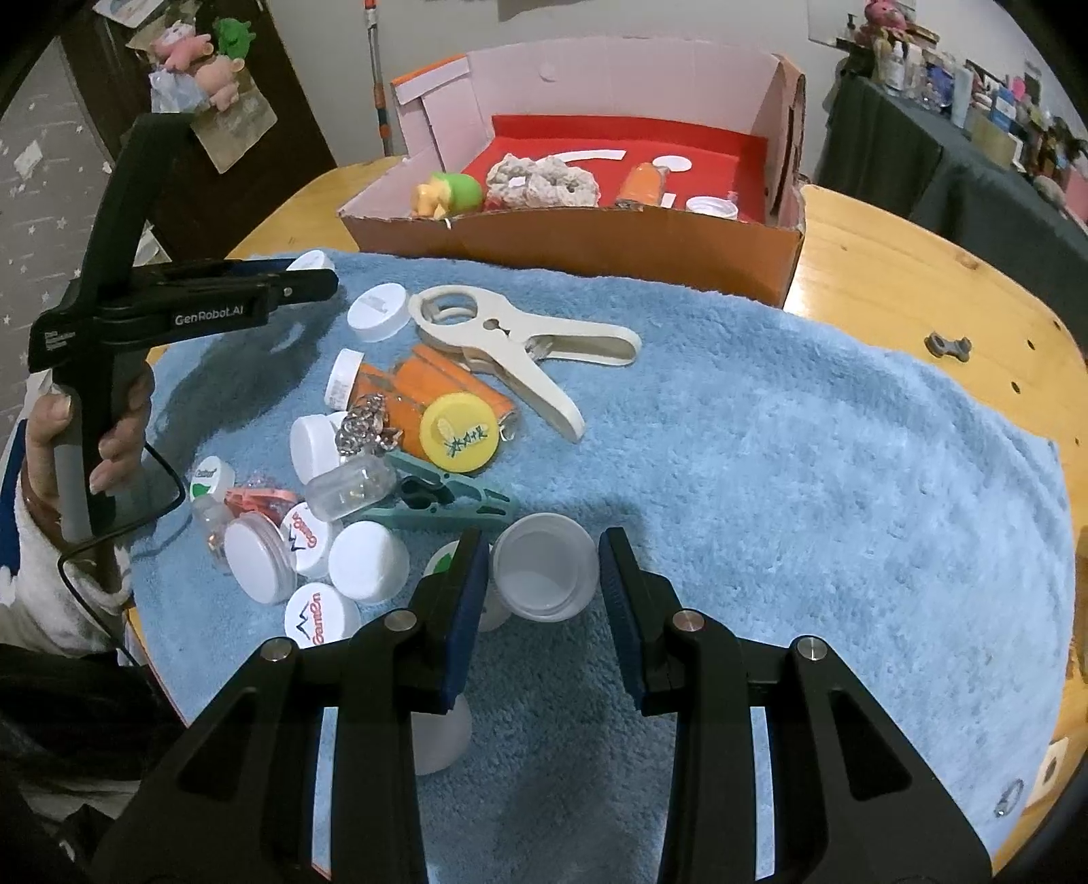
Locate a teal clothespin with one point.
(449, 500)
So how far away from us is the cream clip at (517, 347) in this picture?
~17.1 centimeters.
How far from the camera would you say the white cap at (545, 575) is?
~11.3 centimeters.
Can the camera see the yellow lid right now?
Yes.
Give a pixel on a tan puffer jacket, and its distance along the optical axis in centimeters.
This image doesn't seem to have a tan puffer jacket in it.
